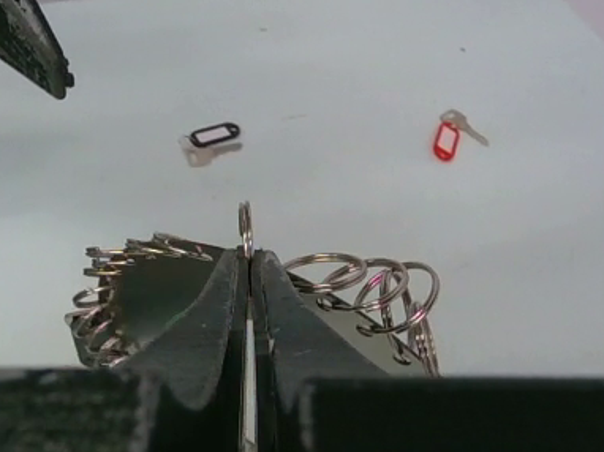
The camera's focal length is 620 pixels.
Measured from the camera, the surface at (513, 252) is 52.5 centimetres away.
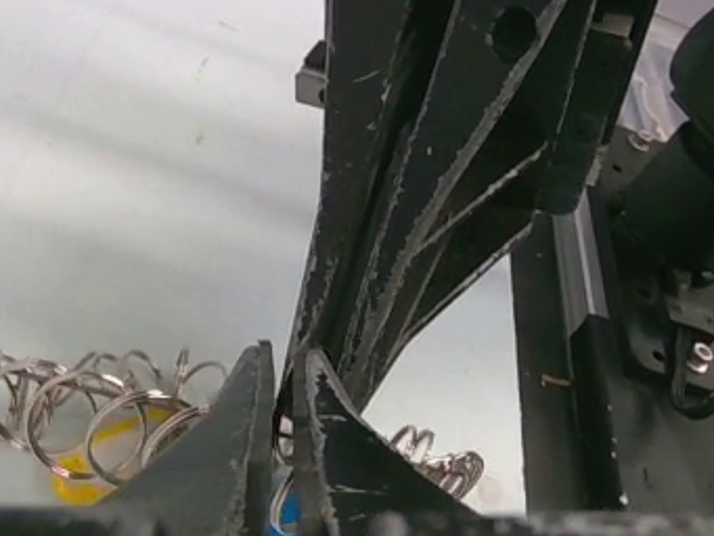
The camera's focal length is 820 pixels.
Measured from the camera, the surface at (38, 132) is 34.8 centimetres away.
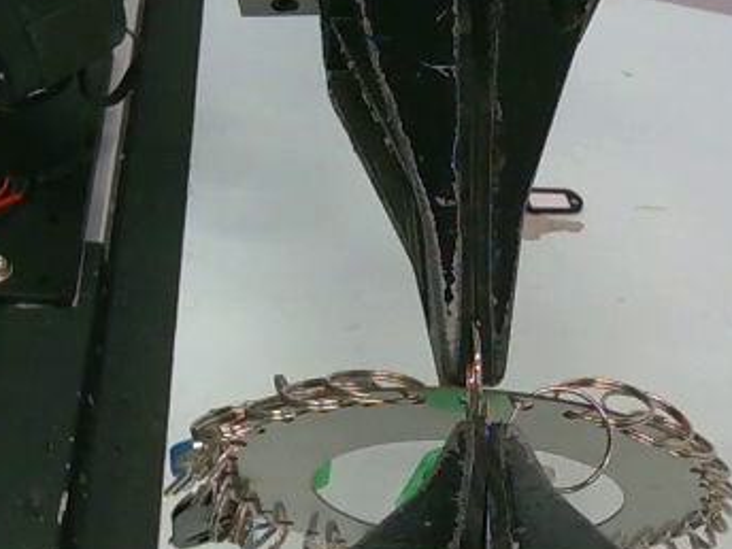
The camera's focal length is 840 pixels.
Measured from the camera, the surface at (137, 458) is 42.2 centimetres away.
